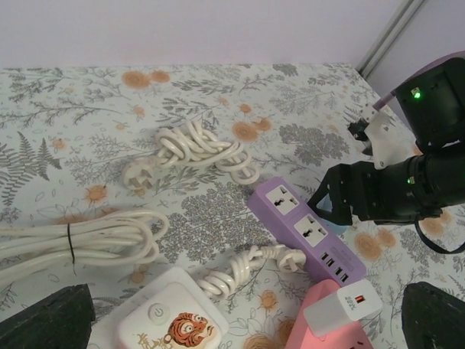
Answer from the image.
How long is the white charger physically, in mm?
69
